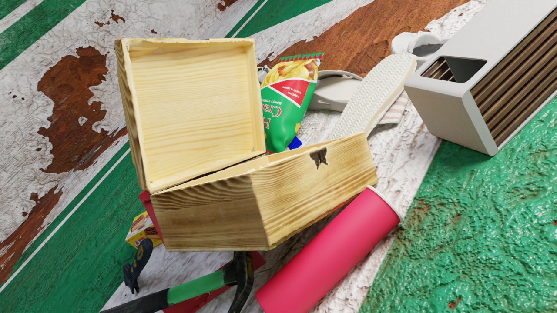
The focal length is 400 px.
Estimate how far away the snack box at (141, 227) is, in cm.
100.2
